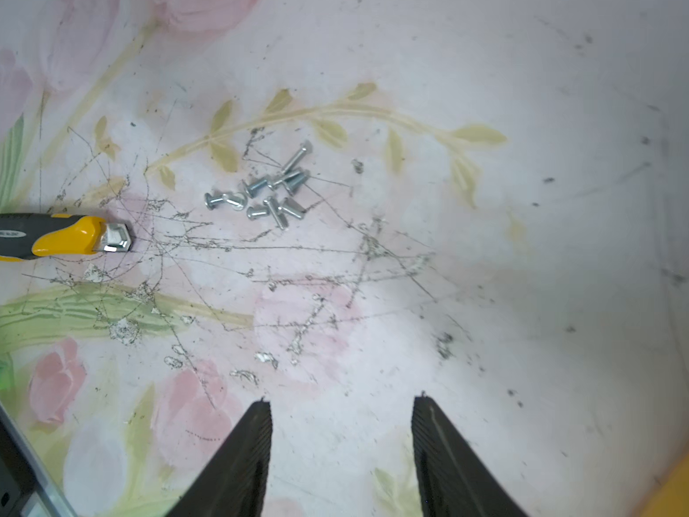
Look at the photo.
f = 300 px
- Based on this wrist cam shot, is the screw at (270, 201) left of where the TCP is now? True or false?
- True.
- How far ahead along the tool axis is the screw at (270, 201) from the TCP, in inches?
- I'd say 4.9 in.
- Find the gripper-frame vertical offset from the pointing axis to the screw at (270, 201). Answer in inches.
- Go 1.0 in up.
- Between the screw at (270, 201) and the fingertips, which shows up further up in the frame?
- The screw at (270, 201) is further up in the frame.
